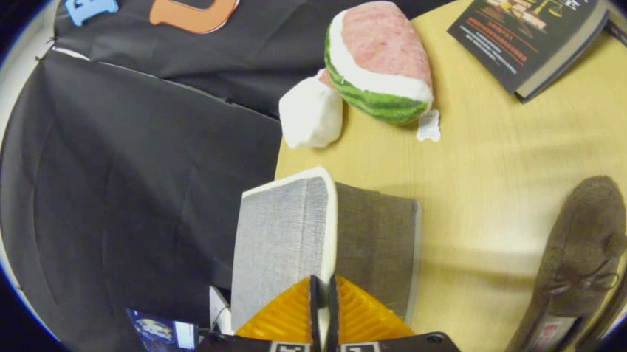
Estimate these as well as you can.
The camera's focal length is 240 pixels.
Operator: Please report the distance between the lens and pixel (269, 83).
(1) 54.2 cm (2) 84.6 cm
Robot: 2
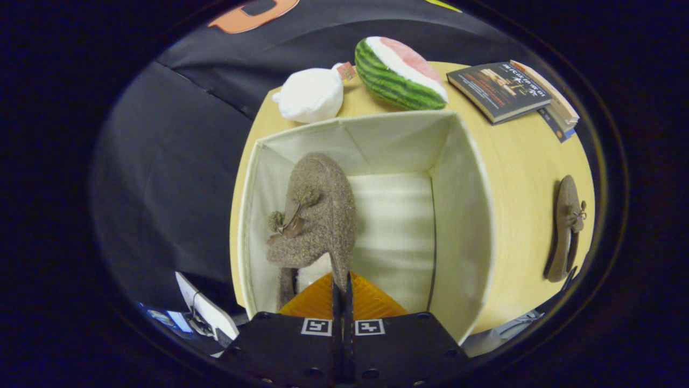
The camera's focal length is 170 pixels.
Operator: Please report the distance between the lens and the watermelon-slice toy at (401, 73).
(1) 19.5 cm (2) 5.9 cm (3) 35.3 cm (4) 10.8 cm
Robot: 1
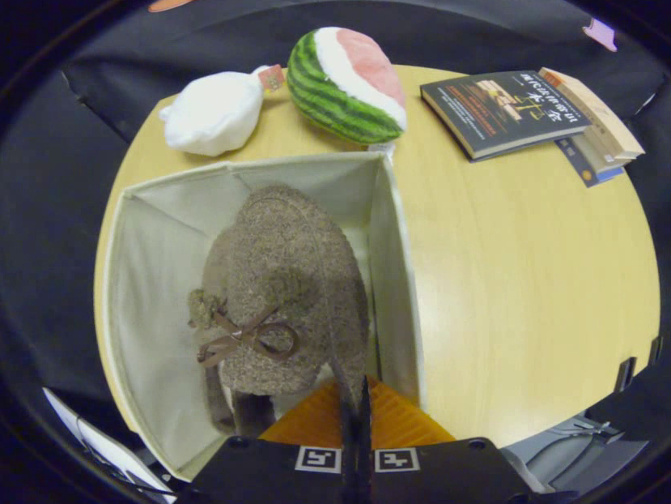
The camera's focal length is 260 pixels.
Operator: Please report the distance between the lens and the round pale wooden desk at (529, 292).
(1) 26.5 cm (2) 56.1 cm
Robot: 1
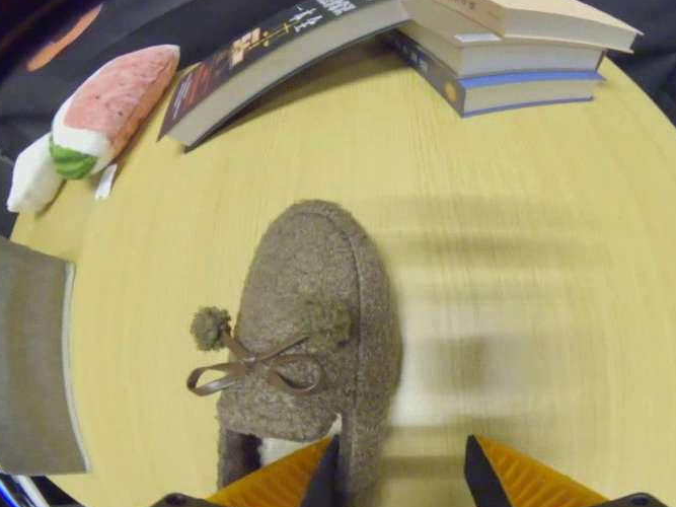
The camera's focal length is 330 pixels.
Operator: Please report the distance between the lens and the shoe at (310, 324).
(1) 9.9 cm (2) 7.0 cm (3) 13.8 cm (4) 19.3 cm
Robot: 3
